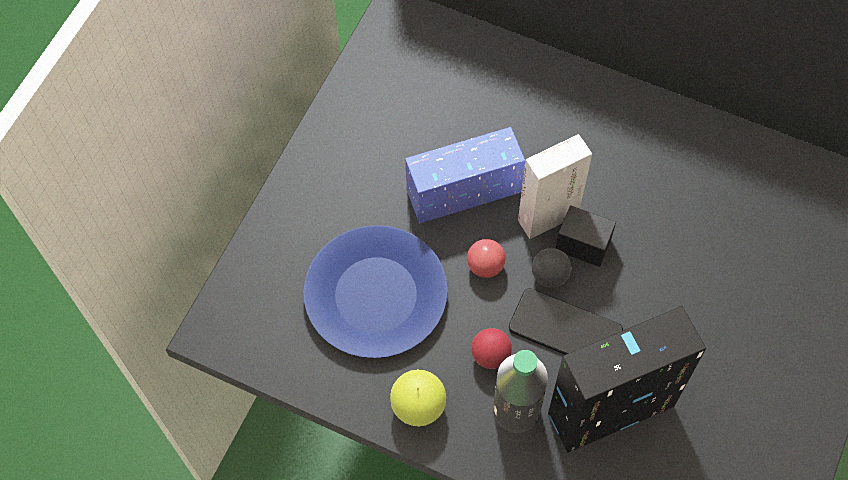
### Tell me how far it is between the box at (585, 235) and pixel (514, 145). In meters, please.
Just about 0.17 m.

### distance camera pixel (541, 478)
In meters, please.
It's roughly 1.69 m from the lens.

### Pixel (166, 405) vs the box at (585, 235): how much deeper into the scene is the first in meters?
It's 0.41 m deeper.

### How much distance separates the camera from the phone at (558, 323) in meters?
Depth: 1.78 m.

### What's the camera's distance to pixel (514, 145) in meters?
I'd estimate 1.80 m.

### How far away from the viewer does pixel (410, 16) sit in meters?
Depth: 2.02 m.

### Depth estimate for pixel (544, 470), please. In meters, please.
Around 1.69 m.

### For this image, determine the depth of pixel (78, 83). In meters, please.
The camera is 1.47 m from pixel (78, 83).

